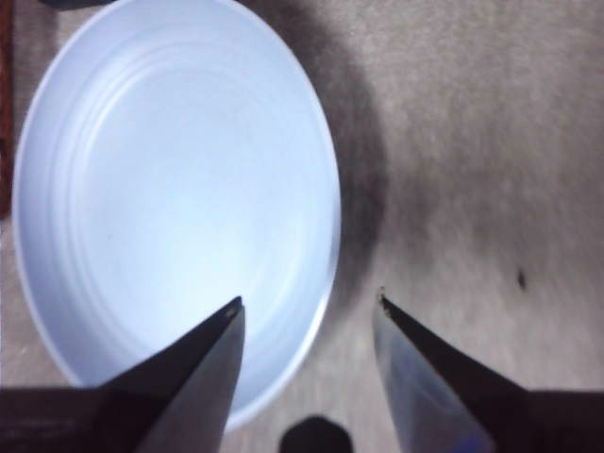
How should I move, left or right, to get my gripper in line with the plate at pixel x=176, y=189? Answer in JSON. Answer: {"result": "left"}
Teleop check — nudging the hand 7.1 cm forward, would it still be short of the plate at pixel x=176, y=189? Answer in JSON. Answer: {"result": true}
